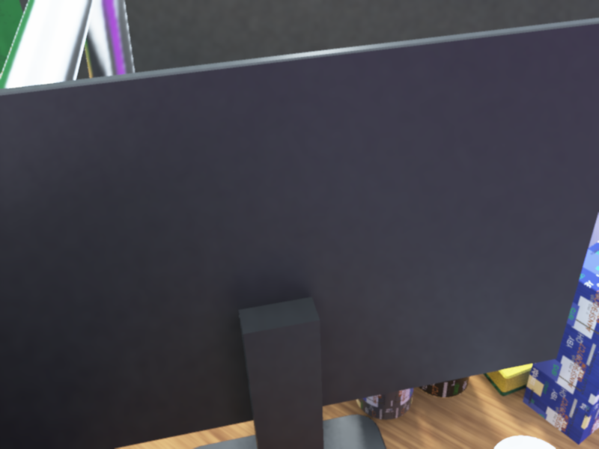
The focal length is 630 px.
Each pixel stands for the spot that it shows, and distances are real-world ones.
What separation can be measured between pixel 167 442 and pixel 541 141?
50.7 cm

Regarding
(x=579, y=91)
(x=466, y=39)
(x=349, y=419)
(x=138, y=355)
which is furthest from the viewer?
(x=349, y=419)

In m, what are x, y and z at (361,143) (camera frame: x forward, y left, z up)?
(0.401, -0.039, 0.052)

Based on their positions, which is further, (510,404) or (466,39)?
(510,404)

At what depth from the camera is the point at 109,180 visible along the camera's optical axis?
0.379m

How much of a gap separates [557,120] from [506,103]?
44 mm

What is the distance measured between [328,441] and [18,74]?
19.06 inches

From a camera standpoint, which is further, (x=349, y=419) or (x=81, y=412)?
(x=349, y=419)

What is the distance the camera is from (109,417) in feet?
1.630

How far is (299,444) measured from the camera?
0.525 metres

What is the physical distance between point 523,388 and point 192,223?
0.501 m

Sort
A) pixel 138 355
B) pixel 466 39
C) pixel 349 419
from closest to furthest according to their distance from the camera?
pixel 466 39 < pixel 138 355 < pixel 349 419

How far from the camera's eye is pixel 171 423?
1.694ft

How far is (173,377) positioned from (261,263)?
0.407ft

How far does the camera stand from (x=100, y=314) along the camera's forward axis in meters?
0.436

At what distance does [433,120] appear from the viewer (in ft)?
1.322

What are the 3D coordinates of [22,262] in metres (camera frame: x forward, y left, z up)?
(0.399, 0.175, -0.024)

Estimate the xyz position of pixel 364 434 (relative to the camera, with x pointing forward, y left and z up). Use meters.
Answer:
(0.682, -0.070, -0.228)

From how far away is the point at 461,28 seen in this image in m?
1.108

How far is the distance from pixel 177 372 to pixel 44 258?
0.142 m

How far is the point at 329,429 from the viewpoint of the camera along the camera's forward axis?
68.9 centimetres

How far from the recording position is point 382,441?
0.674 m

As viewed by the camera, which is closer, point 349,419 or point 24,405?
point 24,405
